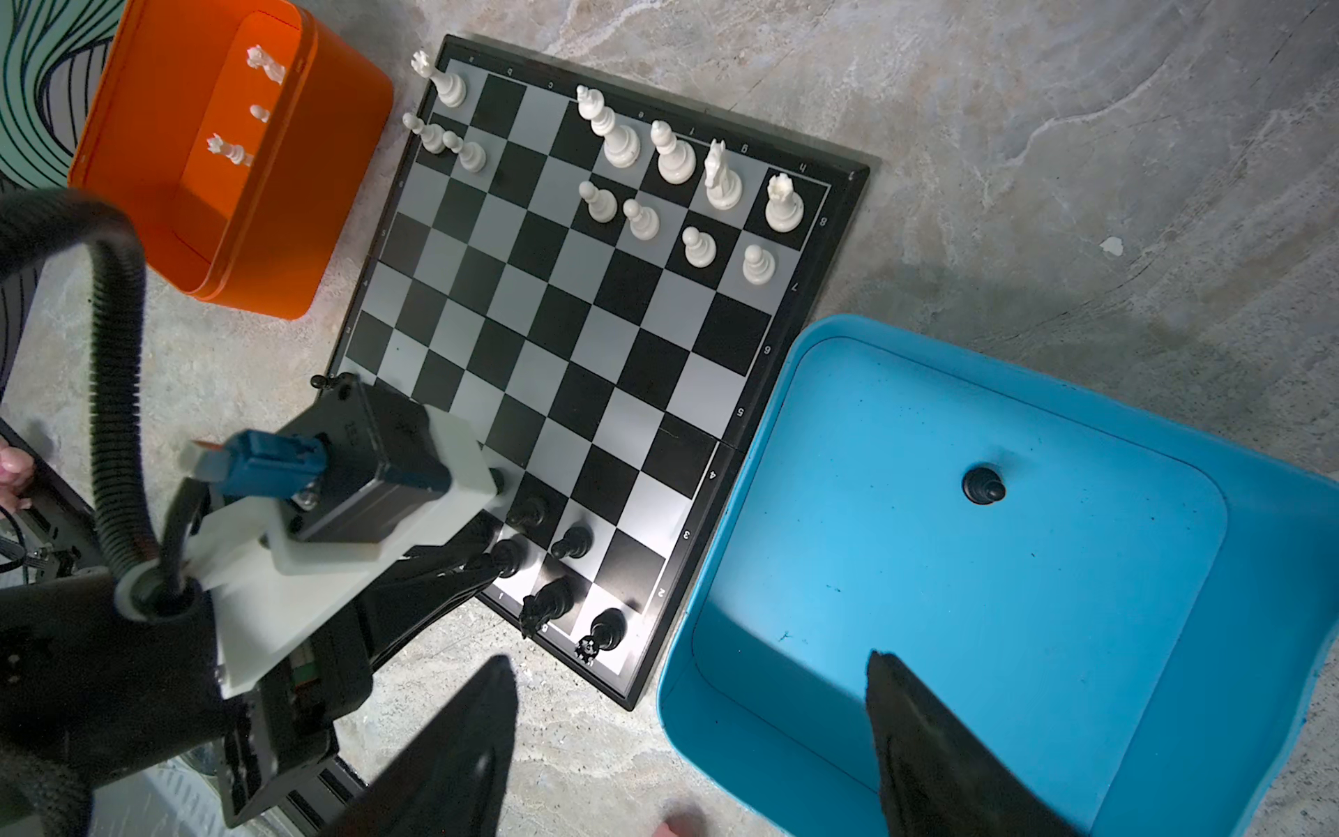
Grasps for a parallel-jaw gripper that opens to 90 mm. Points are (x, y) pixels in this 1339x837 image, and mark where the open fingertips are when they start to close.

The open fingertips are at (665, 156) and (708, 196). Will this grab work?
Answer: No

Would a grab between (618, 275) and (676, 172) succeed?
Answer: No

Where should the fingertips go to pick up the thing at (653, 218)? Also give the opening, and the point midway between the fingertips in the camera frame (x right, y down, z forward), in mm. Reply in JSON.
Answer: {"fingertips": [[623, 248], [667, 198]], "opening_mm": 33, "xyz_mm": [-23, -92, 247]}

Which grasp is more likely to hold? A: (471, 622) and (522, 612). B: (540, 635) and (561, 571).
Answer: B

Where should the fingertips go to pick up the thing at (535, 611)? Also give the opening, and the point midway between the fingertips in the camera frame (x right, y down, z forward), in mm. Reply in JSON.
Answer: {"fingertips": [[540, 548], [566, 656]], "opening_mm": 54, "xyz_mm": [-72, 95, 251]}

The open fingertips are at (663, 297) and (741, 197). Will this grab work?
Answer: No

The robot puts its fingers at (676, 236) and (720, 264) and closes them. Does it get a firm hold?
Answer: Yes

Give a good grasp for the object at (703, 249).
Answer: [[679, 266], [723, 236]]

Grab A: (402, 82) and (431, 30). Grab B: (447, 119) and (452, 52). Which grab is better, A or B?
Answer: B

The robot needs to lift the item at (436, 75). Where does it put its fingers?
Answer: [[434, 112], [467, 60]]

